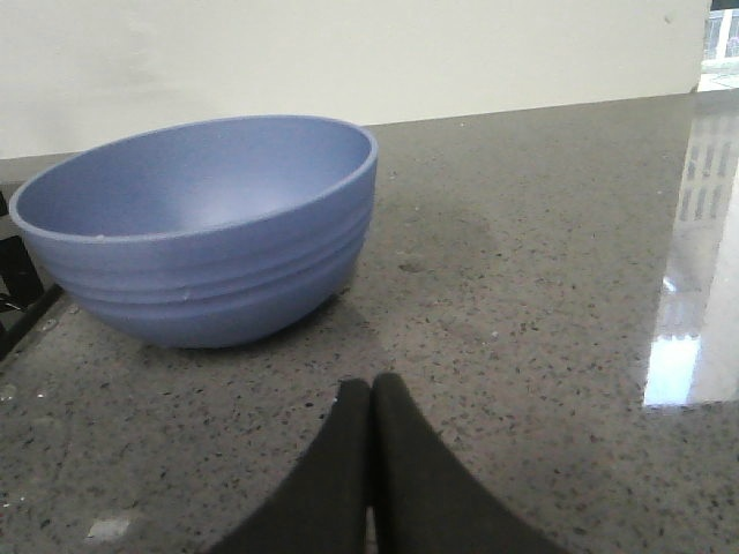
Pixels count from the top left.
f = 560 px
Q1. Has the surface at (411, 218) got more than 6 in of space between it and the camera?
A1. Yes.

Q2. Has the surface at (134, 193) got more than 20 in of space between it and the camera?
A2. No.

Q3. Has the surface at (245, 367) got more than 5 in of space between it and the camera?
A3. Yes.

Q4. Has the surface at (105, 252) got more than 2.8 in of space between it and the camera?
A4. Yes.

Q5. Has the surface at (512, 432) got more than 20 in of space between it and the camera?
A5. No.

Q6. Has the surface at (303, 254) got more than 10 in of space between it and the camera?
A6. No.

